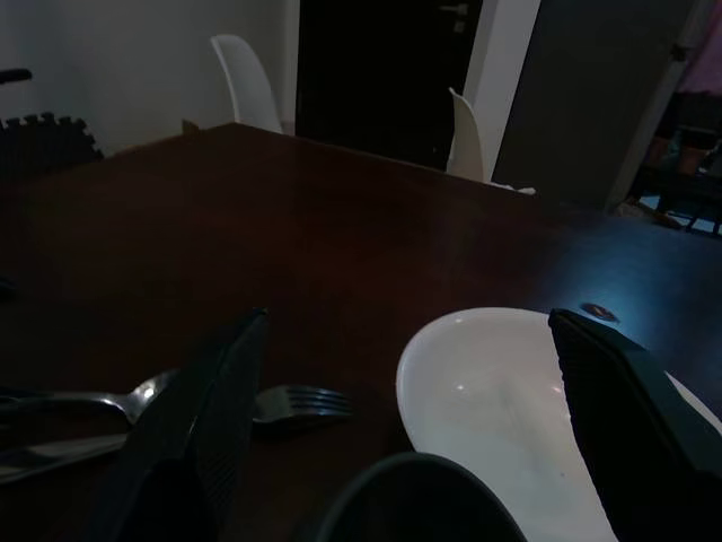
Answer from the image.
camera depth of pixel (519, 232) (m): 0.501
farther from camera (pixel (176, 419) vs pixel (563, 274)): pixel (563, 274)
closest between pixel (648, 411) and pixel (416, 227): pixel (648, 411)
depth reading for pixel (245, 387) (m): 0.091
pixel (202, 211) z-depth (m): 0.447
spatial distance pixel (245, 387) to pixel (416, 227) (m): 0.399
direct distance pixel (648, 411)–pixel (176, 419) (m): 0.073
